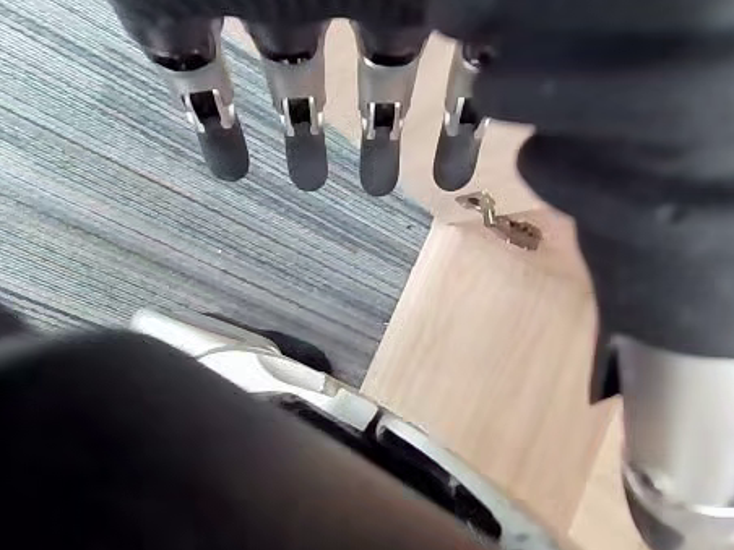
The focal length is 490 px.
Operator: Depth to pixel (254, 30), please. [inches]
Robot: 4.5in
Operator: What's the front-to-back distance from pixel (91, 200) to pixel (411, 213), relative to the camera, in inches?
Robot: 4.9in
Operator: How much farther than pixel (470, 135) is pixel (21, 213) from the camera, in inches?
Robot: 15.9in
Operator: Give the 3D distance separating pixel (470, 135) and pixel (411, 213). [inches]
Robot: 21.9in
